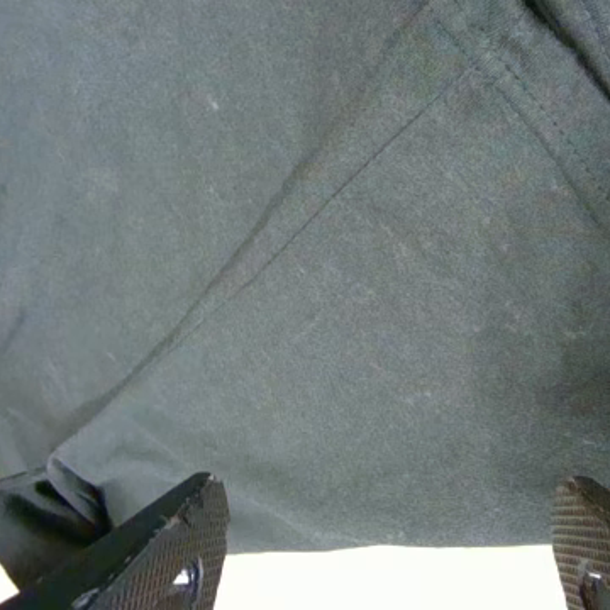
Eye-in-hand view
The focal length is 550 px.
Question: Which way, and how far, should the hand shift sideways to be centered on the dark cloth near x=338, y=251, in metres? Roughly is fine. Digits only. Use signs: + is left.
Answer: +0.02

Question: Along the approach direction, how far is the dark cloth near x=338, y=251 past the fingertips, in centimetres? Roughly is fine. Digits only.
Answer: 10

